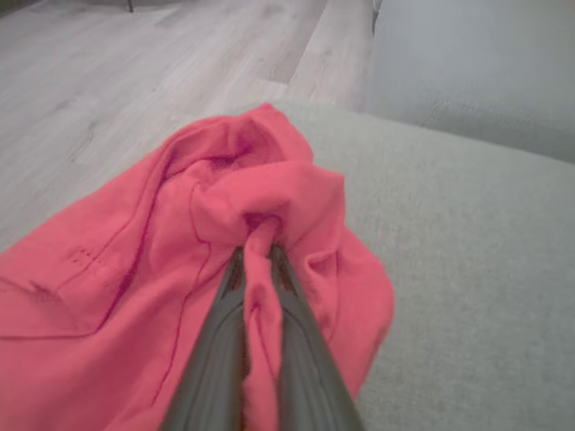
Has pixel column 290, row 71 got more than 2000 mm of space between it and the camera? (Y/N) N
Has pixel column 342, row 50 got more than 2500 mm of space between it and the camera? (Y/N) N
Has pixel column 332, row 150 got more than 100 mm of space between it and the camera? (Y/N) Y
